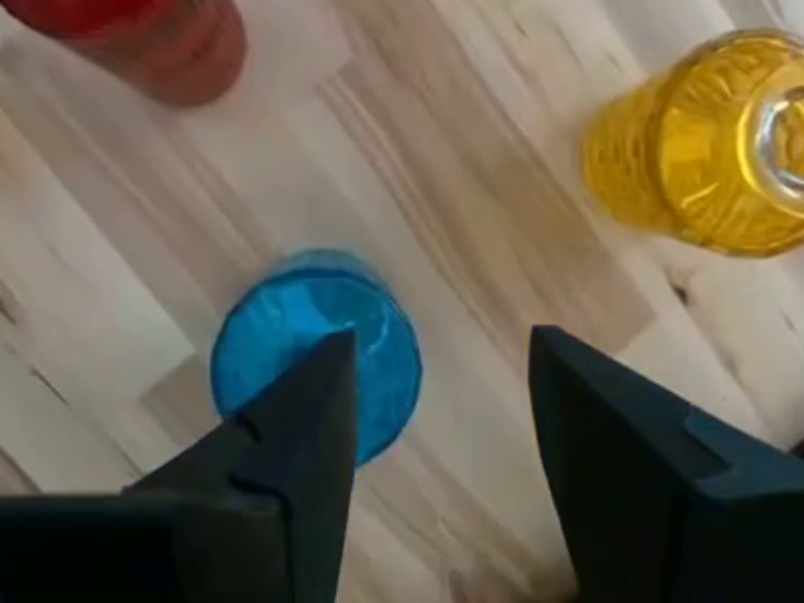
Q1. In the wrist image, what vertical offset does the yellow vase at (736, 152) have from the end effector's pointing axis?
A1. 1.4 cm up.

Q2. gripper to the yellow vase at (736, 152): go left or go right?
1. right
2. left
A2. 1

Q3. What is the forward (approach-axis) distance from the jaw tips to the yellow vase at (736, 152)?
1. 19.1 cm
2. 8.9 cm
A3. 2

